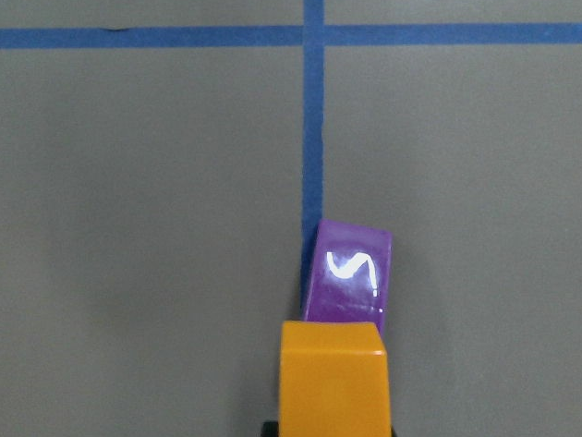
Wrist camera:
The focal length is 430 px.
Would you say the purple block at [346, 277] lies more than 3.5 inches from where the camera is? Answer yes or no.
Yes

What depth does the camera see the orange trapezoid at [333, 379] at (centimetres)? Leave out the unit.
12.3

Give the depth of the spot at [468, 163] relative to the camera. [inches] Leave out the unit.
7.8

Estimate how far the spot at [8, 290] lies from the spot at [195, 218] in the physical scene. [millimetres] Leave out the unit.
97

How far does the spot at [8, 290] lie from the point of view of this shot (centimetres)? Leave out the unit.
20.6

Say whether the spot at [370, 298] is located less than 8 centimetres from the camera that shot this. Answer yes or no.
No

